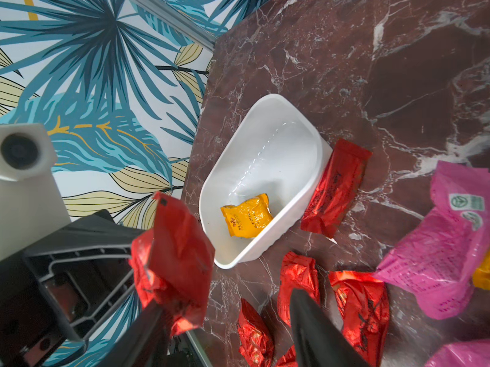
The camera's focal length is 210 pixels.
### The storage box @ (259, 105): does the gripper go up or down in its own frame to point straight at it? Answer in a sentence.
To aim directly at the storage box @ (259, 105), the end effector must shift, in its own frame, up.

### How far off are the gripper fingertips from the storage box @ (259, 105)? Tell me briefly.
approx 27.7 cm

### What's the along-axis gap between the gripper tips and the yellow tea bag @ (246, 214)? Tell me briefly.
The yellow tea bag: 20.6 cm.

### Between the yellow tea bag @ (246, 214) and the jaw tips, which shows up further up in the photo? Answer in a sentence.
The yellow tea bag @ (246, 214) is further up in the photo.

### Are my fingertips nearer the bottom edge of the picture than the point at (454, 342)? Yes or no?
No.

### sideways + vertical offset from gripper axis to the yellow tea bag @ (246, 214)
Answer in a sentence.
Shift 2.4 cm to the right and 10.1 cm down.

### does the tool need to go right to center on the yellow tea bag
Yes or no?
Yes

